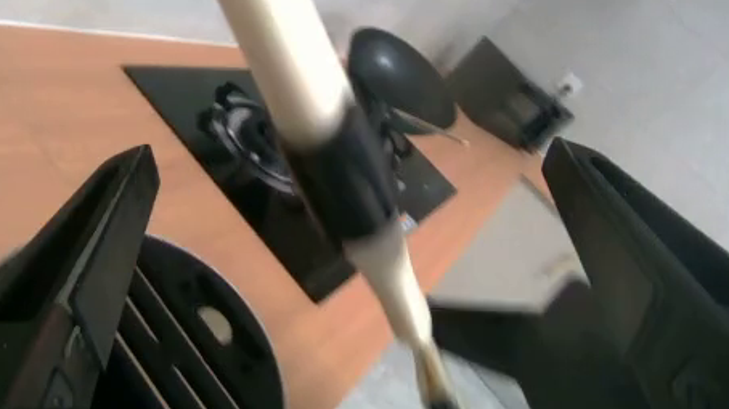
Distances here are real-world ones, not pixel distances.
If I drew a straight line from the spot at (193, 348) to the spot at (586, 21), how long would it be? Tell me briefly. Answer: Around 178.9 centimeters, point to point.
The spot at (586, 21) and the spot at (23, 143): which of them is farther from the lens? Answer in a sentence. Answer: The farther one is the spot at (586, 21).
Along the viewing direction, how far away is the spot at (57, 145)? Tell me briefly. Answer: Somewhere near 54.3 centimeters.
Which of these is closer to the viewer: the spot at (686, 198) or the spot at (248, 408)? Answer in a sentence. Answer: It looks like the spot at (248, 408) is nearer.
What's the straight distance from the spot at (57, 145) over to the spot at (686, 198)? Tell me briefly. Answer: Just about 177.0 centimeters.
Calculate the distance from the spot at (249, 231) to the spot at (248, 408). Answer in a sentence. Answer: My estimate is 45.7 centimeters.
